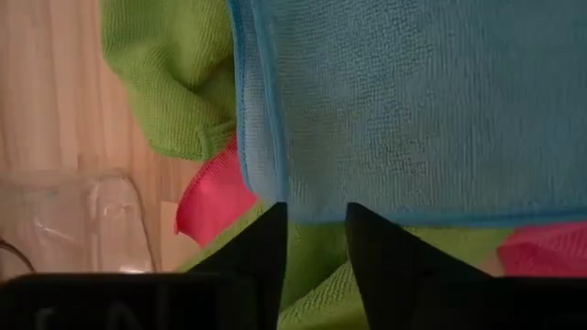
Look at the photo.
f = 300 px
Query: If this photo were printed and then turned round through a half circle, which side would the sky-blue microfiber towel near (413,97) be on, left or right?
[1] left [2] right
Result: 1
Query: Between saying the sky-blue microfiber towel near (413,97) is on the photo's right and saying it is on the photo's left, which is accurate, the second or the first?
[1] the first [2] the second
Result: 1
